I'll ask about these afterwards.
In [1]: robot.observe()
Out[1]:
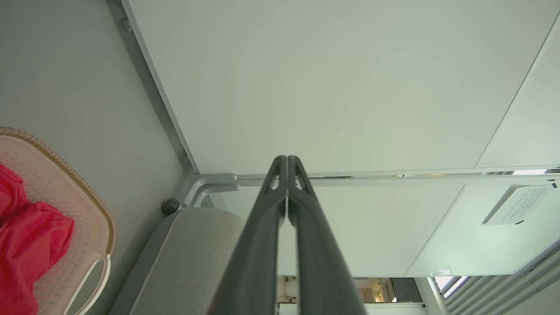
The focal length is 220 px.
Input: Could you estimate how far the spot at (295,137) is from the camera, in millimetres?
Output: 787
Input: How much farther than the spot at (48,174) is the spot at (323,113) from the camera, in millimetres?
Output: 400
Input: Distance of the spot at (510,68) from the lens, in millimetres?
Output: 587
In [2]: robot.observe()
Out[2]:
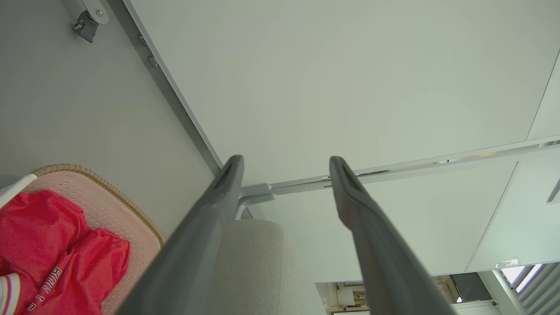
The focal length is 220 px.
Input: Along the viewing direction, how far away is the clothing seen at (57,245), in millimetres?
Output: 313
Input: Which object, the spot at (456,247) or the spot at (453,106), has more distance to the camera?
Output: spot at (456,247)
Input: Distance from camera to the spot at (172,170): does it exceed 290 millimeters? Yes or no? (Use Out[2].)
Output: Yes.
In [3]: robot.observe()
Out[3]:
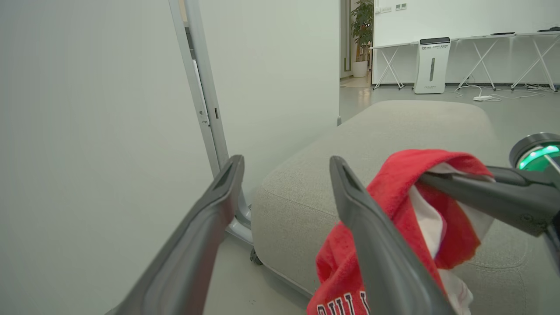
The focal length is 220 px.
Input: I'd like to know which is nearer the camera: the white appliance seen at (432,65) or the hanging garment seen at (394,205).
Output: hanging garment
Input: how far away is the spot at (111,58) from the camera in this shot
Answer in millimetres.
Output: 463
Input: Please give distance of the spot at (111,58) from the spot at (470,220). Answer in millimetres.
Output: 651
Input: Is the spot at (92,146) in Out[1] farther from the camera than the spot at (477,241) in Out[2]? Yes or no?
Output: No.
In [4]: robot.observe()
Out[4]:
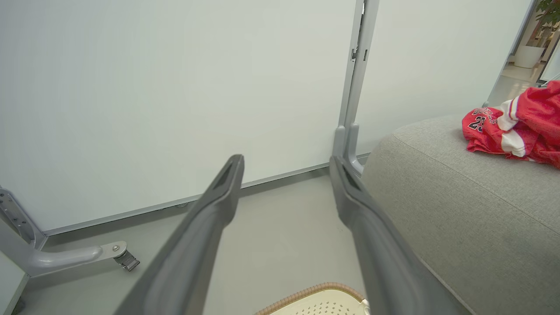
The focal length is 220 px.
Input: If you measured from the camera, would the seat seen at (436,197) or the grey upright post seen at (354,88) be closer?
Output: seat
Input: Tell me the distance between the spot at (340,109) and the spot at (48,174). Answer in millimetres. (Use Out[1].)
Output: 710
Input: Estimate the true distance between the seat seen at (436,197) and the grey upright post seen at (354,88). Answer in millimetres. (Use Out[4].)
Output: 457
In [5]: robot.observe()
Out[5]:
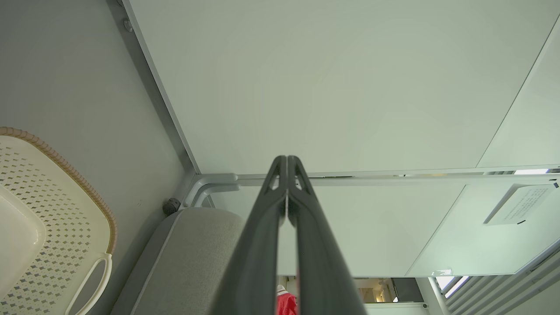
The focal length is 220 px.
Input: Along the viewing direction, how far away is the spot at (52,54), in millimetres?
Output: 420
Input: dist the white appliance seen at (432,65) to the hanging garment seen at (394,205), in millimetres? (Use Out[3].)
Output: 3634
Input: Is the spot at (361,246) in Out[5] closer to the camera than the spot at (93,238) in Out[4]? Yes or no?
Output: No.
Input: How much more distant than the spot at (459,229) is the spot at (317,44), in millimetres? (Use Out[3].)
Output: 971
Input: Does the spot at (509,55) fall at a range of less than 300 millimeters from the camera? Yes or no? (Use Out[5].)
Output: No.
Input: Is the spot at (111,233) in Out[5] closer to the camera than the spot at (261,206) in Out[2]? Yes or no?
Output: Yes.
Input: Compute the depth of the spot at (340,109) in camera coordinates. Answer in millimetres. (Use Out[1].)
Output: 708
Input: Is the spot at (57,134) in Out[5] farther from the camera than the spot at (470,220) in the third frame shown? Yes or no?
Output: Yes.
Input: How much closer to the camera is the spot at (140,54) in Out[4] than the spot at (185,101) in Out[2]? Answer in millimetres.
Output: 259
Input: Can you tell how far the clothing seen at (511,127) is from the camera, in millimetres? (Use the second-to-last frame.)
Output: 387
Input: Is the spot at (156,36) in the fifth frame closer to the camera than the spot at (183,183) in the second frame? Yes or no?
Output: Yes.
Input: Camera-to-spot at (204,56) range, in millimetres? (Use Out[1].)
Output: 618
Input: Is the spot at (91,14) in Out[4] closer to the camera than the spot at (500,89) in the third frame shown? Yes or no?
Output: Yes.
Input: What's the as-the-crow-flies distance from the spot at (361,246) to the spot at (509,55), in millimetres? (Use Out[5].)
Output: 1087
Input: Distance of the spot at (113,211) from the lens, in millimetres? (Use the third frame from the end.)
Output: 510
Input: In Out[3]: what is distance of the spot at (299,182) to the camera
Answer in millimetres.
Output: 509
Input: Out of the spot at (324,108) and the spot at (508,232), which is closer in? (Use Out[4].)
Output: spot at (508,232)
